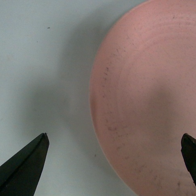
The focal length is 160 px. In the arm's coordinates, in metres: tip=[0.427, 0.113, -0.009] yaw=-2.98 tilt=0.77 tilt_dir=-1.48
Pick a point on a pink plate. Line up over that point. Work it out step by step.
Pink plate: at (162, 94)
Where the gripper would land: (102, 136)
Offset right in the picture ≈ 0.063 m
Offset up in the picture ≈ 0.044 m
Picture right, in the arm's axes = (cos(yaw), sin(yaw)) = (cos(-2.98), sin(-2.98)) = (-0.987, -0.161)
Picture up, in the arm's axes = (-sin(yaw), cos(yaw)) = (0.161, -0.987)
Move = offset right * picture right + offset up * picture up = 0.063 * (-0.987, -0.161) + 0.044 * (0.161, -0.987) = (-0.055, -0.054) m
Target = tip + move = (0.427, 0.113) + (-0.055, -0.054) = (0.372, 0.059) m
Length of the move = sqrt((-0.055)^2 + (-0.054)^2) = 0.077 m
Lined up already (within 0.02 m)? 0.077 >= 0.02, so no
